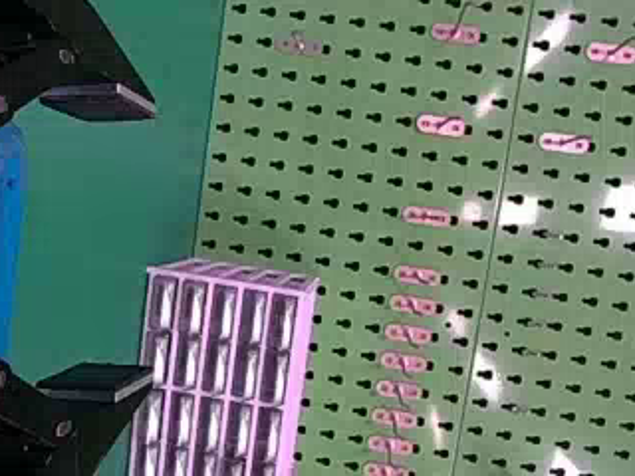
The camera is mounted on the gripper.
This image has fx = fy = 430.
Tell me the distance from the viewpoint to the spot at pixel [562, 145]. (in centimeters) Answer in JSON.
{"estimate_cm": 66.3}

Depth reading at the spot at pixel [249, 409]? (in centimeters) Answer in JSON.
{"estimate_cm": 59.4}

what depth is the spot at pixel [570, 258] at
(in centimeters) Answer in JSON.
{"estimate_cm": 67.2}

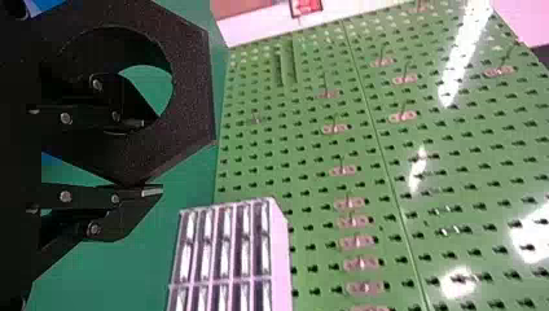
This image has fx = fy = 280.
Tell me the distance from the viewpoint to the spot at pixel [530, 270]. (in centimeters) Answer in JSON.
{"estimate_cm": 54.7}

Depth reading at the spot at pixel [354, 88]? (in centimeters) Answer in JSON.
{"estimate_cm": 92.5}

what depth is the spot at pixel [367, 53] at
(in centimeters) Answer in JSON.
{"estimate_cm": 99.9}

